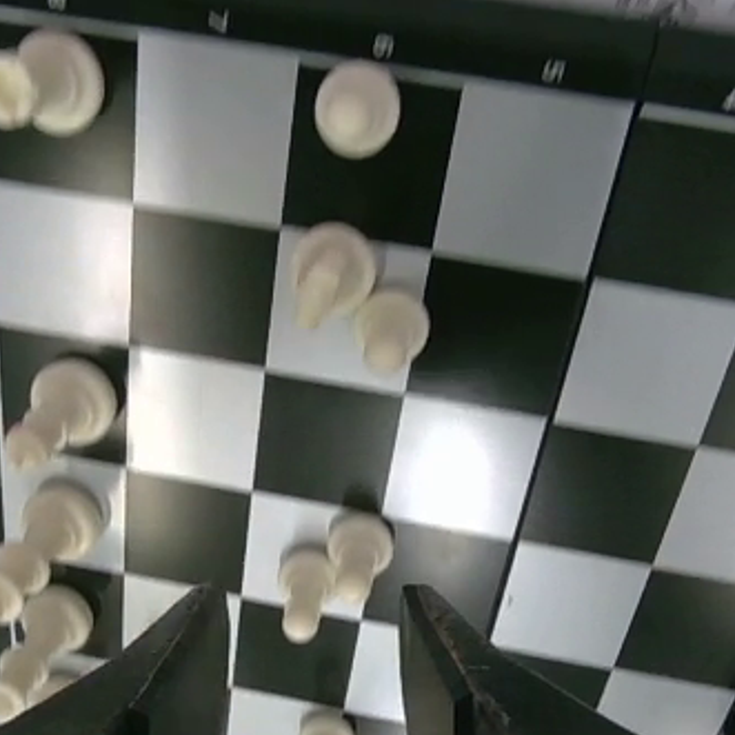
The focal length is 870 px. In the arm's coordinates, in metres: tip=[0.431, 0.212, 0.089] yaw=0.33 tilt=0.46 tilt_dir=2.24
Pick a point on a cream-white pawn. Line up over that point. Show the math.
Cream-white pawn: at (325, 733)
Where the gripper would land: (352, 470)
Gap right in the image ≈ -0.008 m
Gap up in the image ≈ -0.079 m
Image right, in the arm's axes = (cos(yaw), sin(yaw)) = (cos(0.33), sin(0.33)) = (0.946, 0.324)
Image up, in the arm's axes = (-sin(yaw), cos(yaw)) = (-0.324, 0.946)
Move = gap right × image right + gap up × image up = -0.008 × (0.946, 0.324) + (-0.079) × (-0.324, 0.946) = (0.018, -0.077) m
Goal = tip + move = (0.431, 0.212) + (0.018, -0.077) = (0.449, 0.135) m
Distance to move = √(0.018² + (-0.077)²) = 0.079 m
Lined up before the move (within 0.02 m)? 0.079 ≥ 0.02, so no
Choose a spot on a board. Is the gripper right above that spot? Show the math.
Board: at (676, 249)
Where the gripper would land: (352, 470)
Gap right in the image ≈ 0.064 m
Gap up in the image ≈ 0.052 m
Image right, in the arm's axes = (cos(yaw), sin(yaw)) = (cos(0.33), sin(0.33)) = (0.946, 0.324)
Image up, in the arm's axes = (-sin(yaw), cos(yaw)) = (-0.324, 0.946)
Move = gap right × image right + gap up × image up = 0.064 × (0.946, 0.324) + 0.052 × (-0.324, 0.946) = (0.044, 0.070) m
Goal = tip + move = (0.431, 0.212) + (0.044, 0.070) = (0.475, 0.282) m
Distance to move = √(0.044² + 0.070²) = 0.083 m
Lined up (within 0.02 m)? 0.083 ≥ 0.02, so no
